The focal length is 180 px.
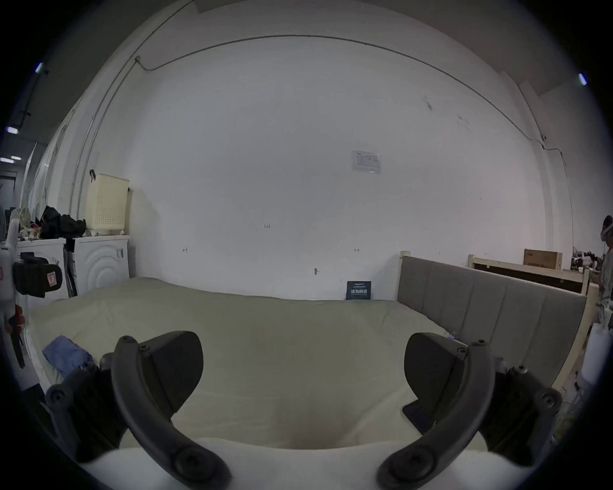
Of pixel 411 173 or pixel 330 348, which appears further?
pixel 411 173

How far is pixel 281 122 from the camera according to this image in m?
1.157

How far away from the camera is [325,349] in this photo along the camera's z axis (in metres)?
0.586

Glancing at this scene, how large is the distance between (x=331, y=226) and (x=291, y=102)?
3.446 ft

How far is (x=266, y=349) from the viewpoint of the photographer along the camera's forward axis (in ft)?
1.849

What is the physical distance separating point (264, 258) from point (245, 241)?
0.179 m

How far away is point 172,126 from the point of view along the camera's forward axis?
1.117 m

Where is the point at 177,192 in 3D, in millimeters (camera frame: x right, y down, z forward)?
(-1013, -419, 1159)

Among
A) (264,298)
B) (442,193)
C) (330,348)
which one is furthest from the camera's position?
(442,193)

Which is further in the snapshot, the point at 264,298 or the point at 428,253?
the point at 428,253

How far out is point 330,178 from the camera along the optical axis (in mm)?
1190

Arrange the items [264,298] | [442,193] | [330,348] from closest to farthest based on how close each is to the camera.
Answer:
1. [330,348]
2. [264,298]
3. [442,193]

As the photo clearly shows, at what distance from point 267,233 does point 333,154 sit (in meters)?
0.726

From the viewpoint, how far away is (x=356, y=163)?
1.190m

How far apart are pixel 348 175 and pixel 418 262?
29.14 inches

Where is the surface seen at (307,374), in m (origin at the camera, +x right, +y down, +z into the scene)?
(0.003, 0.382, 0.451)

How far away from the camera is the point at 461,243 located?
1.232 m

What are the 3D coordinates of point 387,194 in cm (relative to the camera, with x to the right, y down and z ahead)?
(58.4, -36.8, 120.5)

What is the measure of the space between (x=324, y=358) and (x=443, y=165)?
1.716m

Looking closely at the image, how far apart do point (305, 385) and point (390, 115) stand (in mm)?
1827

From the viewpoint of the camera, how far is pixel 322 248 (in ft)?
3.965

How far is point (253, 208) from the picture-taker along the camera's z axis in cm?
118.4

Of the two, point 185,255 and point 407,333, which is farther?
point 185,255
